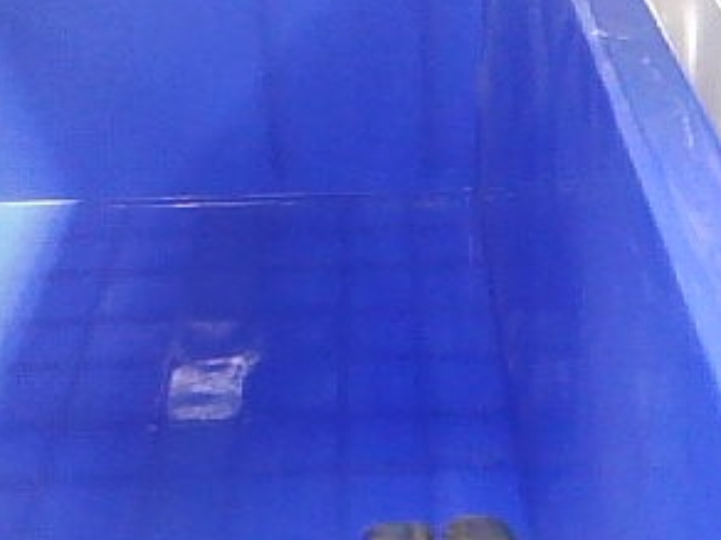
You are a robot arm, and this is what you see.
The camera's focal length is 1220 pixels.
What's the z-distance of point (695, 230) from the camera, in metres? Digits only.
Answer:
0.205
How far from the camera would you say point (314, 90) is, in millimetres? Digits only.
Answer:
531
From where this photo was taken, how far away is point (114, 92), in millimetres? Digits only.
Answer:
532
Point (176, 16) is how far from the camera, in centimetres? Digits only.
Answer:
51.3
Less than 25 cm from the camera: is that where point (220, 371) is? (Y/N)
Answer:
N
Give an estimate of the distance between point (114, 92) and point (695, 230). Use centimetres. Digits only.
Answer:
37.1
